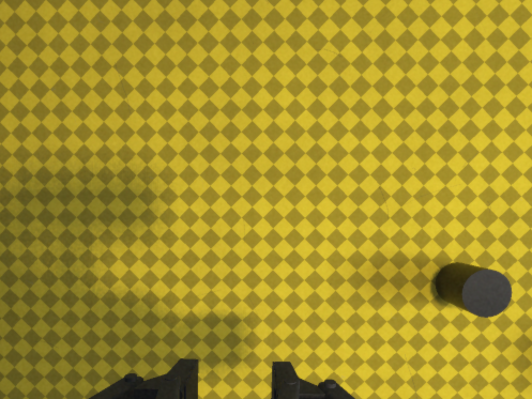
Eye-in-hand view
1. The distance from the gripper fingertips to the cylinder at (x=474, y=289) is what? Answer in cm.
17.9 cm.
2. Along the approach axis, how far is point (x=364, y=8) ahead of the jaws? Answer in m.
0.128 m.
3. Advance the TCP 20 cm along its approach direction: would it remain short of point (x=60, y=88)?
No.
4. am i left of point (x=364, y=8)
Yes.
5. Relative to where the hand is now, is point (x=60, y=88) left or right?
Left.
